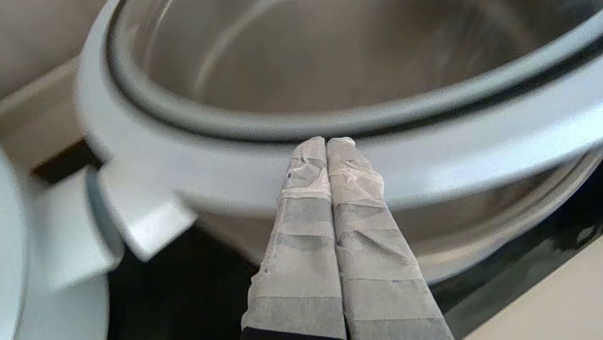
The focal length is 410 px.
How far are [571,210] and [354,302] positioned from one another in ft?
1.015

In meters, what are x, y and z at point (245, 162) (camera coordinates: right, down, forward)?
(-0.020, -0.003, 0.147)

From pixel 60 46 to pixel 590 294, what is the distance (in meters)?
0.539

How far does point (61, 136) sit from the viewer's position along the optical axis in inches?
16.72

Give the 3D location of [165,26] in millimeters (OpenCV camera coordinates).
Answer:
(-109, -114, 326)

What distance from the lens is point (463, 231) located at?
207 mm

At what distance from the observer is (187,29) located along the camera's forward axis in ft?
1.146

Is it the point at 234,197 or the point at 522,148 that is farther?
the point at 234,197

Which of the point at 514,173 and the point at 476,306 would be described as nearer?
the point at 514,173

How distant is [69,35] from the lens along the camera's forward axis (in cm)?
43.7

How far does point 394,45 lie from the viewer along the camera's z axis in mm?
389

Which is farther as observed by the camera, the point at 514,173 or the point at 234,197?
the point at 234,197

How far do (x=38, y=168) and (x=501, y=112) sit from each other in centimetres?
43.4

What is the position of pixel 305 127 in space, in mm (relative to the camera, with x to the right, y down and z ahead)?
(1, -15, 146)

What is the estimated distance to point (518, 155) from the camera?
0.400 ft

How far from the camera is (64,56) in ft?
1.471

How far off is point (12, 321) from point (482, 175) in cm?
24.5

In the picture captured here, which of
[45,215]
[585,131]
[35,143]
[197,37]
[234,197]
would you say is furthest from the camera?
[35,143]

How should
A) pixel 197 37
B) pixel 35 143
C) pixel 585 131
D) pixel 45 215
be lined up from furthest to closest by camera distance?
1. pixel 35 143
2. pixel 197 37
3. pixel 45 215
4. pixel 585 131

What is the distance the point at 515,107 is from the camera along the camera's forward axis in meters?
0.127

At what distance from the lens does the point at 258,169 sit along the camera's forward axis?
0.145 meters

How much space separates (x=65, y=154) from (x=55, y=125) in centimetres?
4.5

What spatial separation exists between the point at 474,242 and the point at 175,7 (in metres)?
0.284
